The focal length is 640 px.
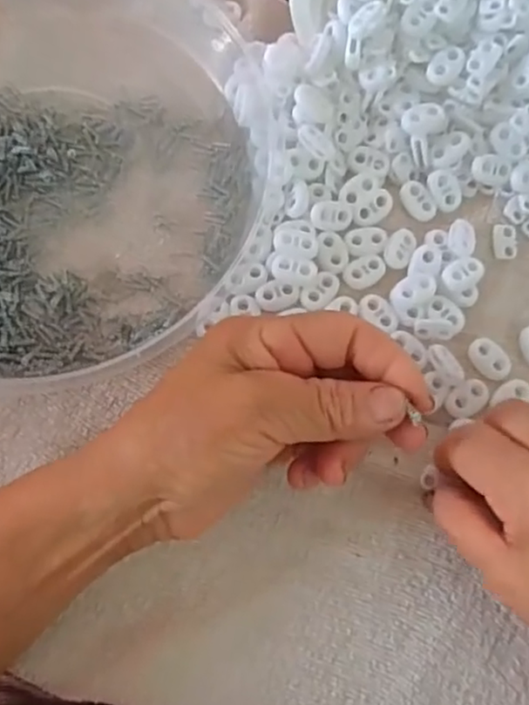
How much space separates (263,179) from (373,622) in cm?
21.9

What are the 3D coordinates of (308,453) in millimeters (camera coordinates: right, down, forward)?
(18, 40, 252)

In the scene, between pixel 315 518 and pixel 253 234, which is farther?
pixel 253 234

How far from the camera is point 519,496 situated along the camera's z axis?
0.748 feet

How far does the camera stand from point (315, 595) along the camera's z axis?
280mm

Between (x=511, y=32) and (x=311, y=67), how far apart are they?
100 mm

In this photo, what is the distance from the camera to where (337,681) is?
10.66 inches

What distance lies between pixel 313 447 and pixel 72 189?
0.185 meters

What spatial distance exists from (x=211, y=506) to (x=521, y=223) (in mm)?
223

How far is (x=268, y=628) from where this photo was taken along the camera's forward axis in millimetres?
276

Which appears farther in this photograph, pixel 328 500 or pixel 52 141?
pixel 52 141

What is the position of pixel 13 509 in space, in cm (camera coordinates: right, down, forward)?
(-9.2, 5.7, 22.9)

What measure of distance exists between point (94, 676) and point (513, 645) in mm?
182

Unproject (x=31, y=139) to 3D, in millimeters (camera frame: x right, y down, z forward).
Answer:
(-119, -109, 327)

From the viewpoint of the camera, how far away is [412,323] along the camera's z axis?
0.315 metres

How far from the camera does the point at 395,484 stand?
0.296 metres

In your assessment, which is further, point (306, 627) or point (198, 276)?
point (198, 276)

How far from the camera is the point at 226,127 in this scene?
34.0cm

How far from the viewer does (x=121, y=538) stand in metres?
0.234

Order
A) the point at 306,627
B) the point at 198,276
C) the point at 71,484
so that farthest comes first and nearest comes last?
the point at 198,276 → the point at 306,627 → the point at 71,484

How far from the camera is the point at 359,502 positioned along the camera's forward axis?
29.2cm

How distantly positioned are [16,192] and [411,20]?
0.706ft

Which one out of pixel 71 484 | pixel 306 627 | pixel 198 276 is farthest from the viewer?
pixel 198 276
